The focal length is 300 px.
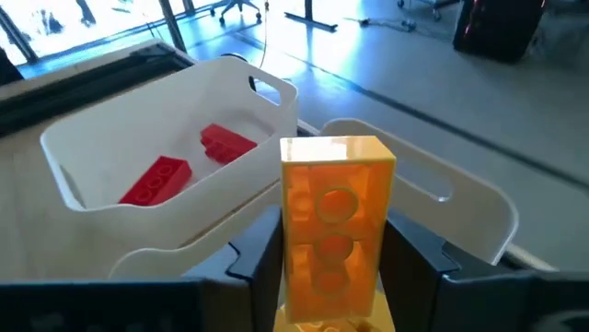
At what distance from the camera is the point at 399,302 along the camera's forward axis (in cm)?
7.9

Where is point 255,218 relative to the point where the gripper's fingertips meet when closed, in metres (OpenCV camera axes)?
(-0.044, 0.019, 0.111)

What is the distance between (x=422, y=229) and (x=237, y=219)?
0.482 ft

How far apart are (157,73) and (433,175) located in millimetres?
459

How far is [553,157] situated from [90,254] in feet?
6.189

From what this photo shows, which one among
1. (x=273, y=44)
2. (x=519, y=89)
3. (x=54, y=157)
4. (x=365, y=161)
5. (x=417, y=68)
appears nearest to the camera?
(x=365, y=161)

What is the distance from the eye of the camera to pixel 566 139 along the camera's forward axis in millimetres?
1554

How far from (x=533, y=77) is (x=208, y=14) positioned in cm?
318.0

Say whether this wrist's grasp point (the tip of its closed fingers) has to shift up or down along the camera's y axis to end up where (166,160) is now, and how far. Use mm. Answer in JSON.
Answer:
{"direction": "up", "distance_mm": 26}

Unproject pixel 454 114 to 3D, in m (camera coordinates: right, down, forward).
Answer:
(0.925, -0.313, 1.780)

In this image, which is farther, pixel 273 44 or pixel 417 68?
pixel 273 44

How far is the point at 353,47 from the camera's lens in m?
2.560

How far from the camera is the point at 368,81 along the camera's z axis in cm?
212.7

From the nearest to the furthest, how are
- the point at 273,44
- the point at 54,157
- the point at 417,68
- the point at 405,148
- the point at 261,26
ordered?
the point at 405,148 < the point at 54,157 < the point at 417,68 < the point at 273,44 < the point at 261,26

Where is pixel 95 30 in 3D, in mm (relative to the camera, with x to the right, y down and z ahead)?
(-1883, -1249, 2708)

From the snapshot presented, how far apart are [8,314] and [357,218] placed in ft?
0.236

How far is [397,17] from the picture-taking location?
2.931 meters

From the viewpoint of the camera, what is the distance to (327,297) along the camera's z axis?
0.096m

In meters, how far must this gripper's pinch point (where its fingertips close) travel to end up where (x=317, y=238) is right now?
0.022

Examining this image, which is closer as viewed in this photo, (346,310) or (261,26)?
(346,310)

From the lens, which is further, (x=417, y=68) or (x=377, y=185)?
(x=417, y=68)

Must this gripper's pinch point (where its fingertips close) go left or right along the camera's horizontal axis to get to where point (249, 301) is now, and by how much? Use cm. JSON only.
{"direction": "left", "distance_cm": 2.0}

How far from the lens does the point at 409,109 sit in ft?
6.067

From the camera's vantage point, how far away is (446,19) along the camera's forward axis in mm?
2786

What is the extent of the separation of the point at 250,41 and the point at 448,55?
67.88 inches

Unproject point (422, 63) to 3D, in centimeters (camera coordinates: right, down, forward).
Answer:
(94.3, -79.7, 227.9)

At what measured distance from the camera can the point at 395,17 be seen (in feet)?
9.678
